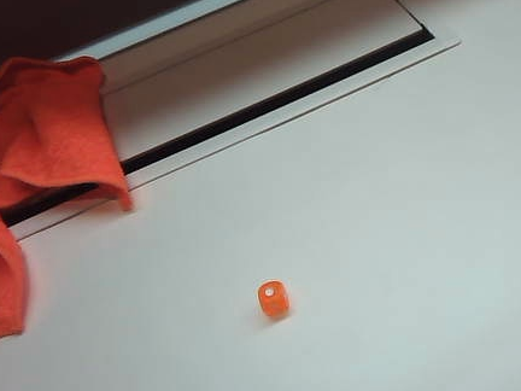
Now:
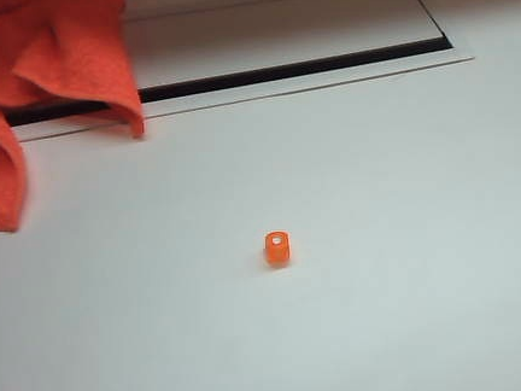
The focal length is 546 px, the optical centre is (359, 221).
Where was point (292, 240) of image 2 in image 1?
[290, 289]
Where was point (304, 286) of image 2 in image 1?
[307, 336]
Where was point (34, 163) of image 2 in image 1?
[34, 259]
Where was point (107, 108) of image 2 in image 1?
[94, 187]
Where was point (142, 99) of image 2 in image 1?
[126, 170]
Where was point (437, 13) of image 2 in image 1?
[413, 5]
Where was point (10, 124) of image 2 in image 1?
[7, 224]
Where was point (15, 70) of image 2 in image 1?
[1, 171]
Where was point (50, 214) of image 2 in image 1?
[51, 307]
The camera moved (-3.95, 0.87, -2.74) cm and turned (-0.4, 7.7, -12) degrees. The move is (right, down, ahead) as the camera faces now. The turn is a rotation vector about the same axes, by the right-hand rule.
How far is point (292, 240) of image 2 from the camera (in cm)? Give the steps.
Match in image 1: (290, 289)
Lens distortion: small
Corrected for the turn = (290, 289) rotated by (0.4, -7.7, 12) degrees = (202, 263)
Shift in x = 202 − 292 = -90 px
Pixels from centre = 202 − 359 = -157 px
Depth = (focal length × move right − pixels from centre × move ahead) ÷ shift = (546 × (-3.95) − (-157) × (-2.74)) ÷ (-90) = (-2156.7 − 430.18) ÷ (-90) = -2586.88 ÷ (-90) = 28.7 cm
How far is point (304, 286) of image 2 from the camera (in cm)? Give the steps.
Match in image 1: (307, 336)
Lens distortion: small
Corrected for the turn = (307, 336) rotated by (0.4, -7.7, 12) degrees = (209, 313)
Shift in x = 209 − 304 = -95 px
Pixels from centre = 209 − 359 = -150 px
Depth = (focal length × move right − pixels from centre × move ahead) ÷ shift = (546 × (-3.95) − (-150) × (-2.74)) ÷ (-95) = (-2156.7 − 411) ÷ (-95) = -2567.7 ÷ (-95) = 27.0 cm
